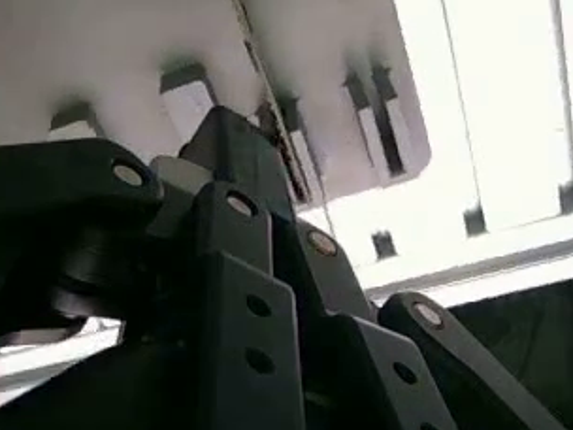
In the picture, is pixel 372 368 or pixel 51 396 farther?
pixel 372 368

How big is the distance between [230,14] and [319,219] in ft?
0.338

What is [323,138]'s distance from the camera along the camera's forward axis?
0.988 feet

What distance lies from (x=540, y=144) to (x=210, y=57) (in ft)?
0.461

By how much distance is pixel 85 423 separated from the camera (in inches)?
2.91

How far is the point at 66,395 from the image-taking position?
7.6 cm

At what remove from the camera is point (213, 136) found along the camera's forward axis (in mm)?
153

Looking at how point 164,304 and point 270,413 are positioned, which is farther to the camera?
point 164,304

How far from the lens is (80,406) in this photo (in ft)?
0.248

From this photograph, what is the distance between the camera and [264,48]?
27.8cm

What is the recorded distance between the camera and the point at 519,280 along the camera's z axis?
0.353 metres

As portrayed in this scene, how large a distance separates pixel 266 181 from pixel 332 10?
145 mm

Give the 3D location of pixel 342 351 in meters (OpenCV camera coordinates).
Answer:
(0.007, 0.018, 0.102)

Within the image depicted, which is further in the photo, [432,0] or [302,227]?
[432,0]

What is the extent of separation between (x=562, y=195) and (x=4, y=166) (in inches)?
11.21

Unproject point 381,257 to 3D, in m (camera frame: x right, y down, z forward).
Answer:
(0.042, 0.019, 0.348)

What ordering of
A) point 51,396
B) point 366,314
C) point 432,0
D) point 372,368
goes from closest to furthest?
point 51,396 → point 372,368 → point 366,314 → point 432,0

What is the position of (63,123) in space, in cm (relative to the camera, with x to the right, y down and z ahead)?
(-8.6, -3.5, 28.0)

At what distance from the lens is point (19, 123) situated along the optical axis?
0.286m

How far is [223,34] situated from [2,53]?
84mm

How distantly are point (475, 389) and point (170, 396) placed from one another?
0.051m

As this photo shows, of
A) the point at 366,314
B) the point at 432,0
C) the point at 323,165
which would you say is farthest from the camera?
the point at 323,165

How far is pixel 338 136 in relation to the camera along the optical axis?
0.301m
